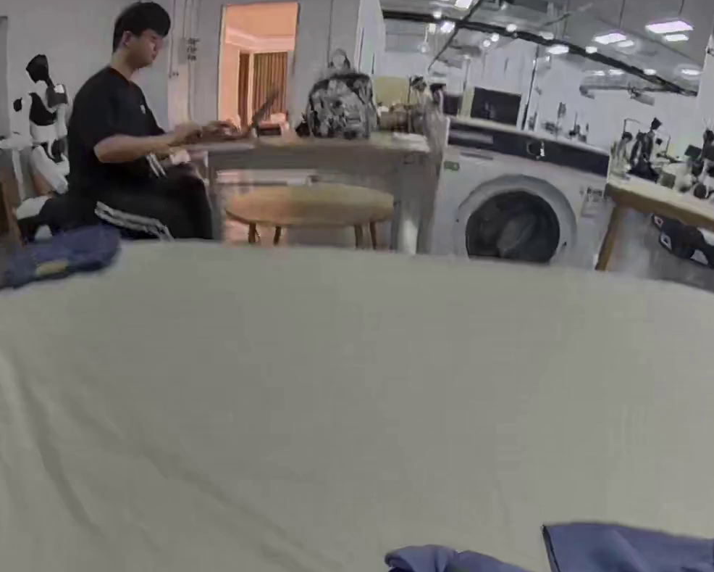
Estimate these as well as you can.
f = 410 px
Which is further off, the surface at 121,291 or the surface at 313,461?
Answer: The surface at 121,291 is farther.
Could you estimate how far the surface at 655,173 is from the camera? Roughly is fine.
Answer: Close to 5.40m.
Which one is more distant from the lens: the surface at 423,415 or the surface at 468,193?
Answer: The surface at 468,193 is deeper.
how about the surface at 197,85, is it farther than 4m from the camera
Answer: yes
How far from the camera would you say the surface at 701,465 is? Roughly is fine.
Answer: It's about 0.35m away.
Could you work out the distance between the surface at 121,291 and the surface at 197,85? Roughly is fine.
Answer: About 6.18m, straight-line.
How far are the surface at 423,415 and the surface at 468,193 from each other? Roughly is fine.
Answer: It's about 1.06m.
